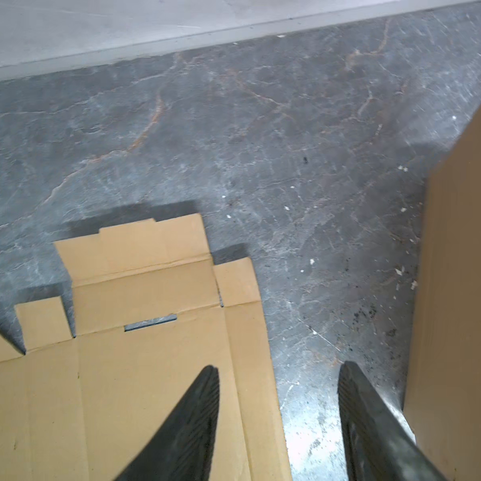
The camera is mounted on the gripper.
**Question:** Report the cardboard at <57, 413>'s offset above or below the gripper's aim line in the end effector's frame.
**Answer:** down: 20.5cm

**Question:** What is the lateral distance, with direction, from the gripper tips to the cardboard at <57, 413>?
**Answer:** left: 23.4cm

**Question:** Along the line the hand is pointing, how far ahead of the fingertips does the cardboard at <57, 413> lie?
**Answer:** 11.5cm

